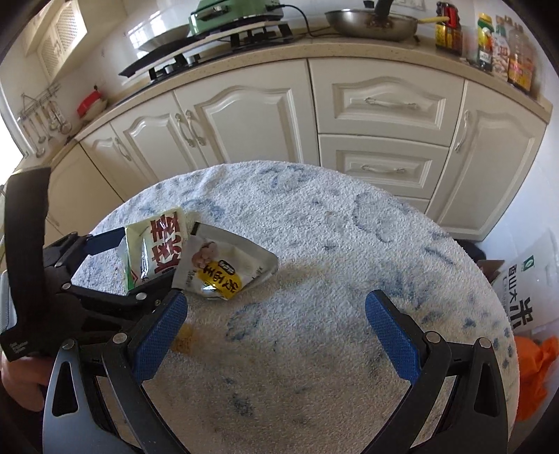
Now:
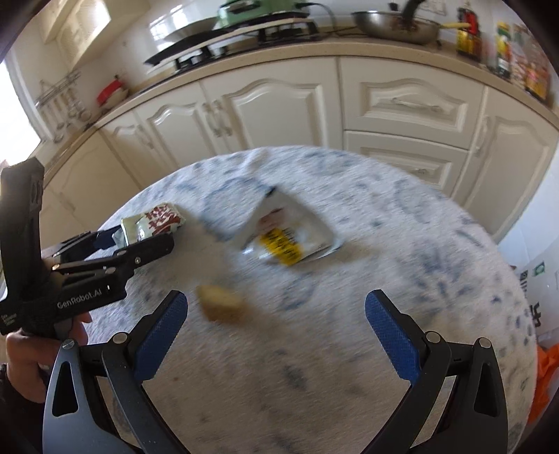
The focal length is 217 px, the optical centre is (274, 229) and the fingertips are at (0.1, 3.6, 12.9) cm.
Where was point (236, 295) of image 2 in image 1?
[186, 324]
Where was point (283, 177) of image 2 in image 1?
[236, 197]
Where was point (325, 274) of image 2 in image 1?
[269, 305]
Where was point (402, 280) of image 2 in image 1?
[355, 310]
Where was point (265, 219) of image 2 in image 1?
[198, 255]
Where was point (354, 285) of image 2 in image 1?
[300, 316]
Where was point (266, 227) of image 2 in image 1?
[201, 263]
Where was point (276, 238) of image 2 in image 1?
[213, 271]
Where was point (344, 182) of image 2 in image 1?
[298, 200]
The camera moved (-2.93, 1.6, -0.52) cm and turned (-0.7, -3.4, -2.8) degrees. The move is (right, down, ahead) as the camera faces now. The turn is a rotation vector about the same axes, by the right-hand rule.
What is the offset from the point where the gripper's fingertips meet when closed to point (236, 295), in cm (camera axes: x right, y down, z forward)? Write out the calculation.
Same point in image 1: (186, 324)
Lens distortion: too large to triangulate
Depth ≈ 13.9 cm
Right of the camera ≈ -2.5 cm
Down from the camera ≈ 4.4 cm
Offset = (right, down, depth) − fingertips = (-2.5, 4.4, 13.9) − (0.1, 3.6, 12.9) = (-2.6, 0.8, 1.0) cm
Between the fingers? maybe
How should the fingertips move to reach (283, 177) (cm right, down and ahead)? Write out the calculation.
Same point in image 1: (236, 197)
Lens distortion: small
Corrected for the turn = (236, 197) rotated by (0.7, 3.4, 2.8) degrees = (251, 193)
Shift in x = 251 − 283 = -32 px
Pixels from centre = 251 − 274 = -23 px
Depth = (focal length × move right − pixels from centre × move ahead) ÷ shift = (217 × (-2.93) − (-23) × (-0.52)) ÷ (-32) = (-635.81 − 11.96) ÷ (-32) = -647.77 ÷ (-32) = 20.2 cm
Right of the camera = (x − centre x) × depth ÷ focal length = (283 − 274) × 20.2 ÷ 217 = 0.8 cm
Down from the camera = (y − centre y) × depth ÷ focal length = (177 − 229) × 20.2 ÷ 217 = -4.8 cm
Offset = (right, down, depth) − fingertips = (0.8, -4.8, 20.2) − (0.1, 3.6, 12.9) = (0.7, -8.4, 7.3) cm
Between the fingers? no
